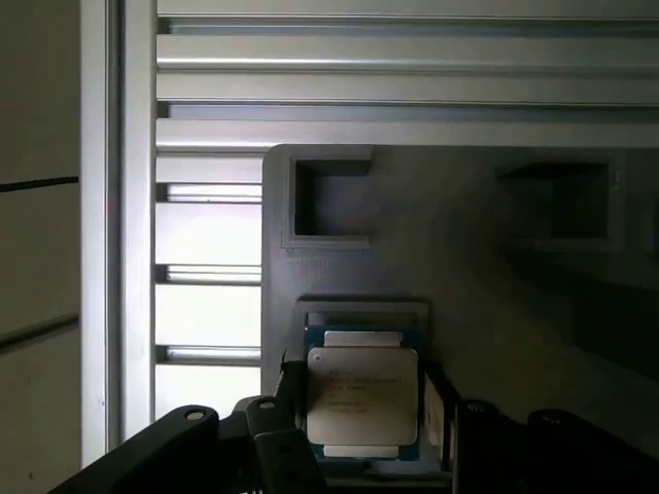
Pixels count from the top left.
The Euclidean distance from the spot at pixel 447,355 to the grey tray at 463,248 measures 50 mm.
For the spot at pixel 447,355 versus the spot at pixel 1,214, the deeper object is the spot at pixel 1,214.
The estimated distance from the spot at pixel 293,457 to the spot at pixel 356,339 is 77 mm.
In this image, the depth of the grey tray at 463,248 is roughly 187 mm.
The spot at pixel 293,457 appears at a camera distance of 86 mm.
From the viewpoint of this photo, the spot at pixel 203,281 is 199 mm away.
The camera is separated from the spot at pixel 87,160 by 195 mm.
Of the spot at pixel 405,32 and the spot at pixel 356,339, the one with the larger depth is the spot at pixel 405,32.
